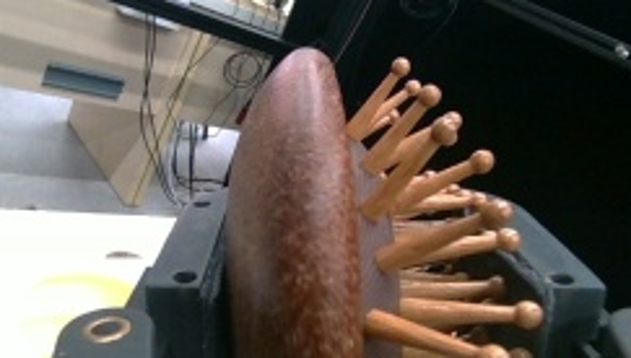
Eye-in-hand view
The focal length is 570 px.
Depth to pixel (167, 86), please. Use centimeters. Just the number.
162.6
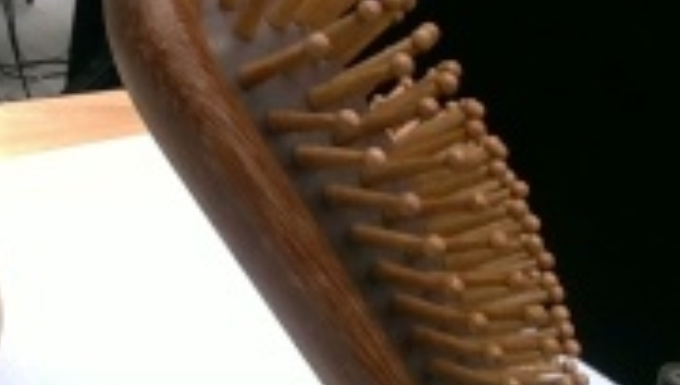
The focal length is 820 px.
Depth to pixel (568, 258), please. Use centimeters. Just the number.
129.6
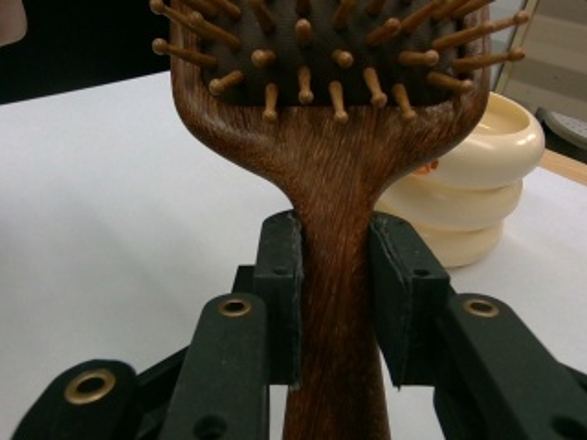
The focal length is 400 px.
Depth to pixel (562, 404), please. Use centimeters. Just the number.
4.6
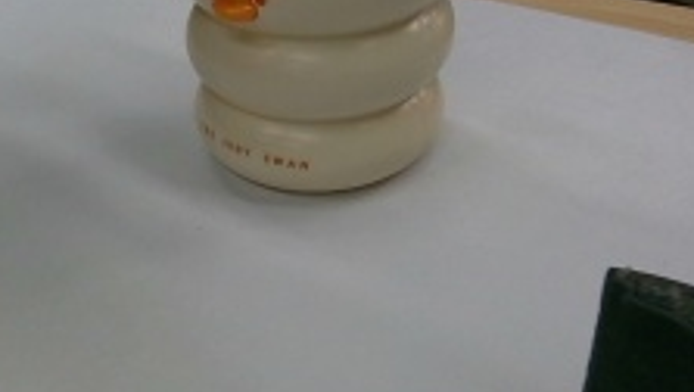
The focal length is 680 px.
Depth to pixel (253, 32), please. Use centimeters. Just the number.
23.7
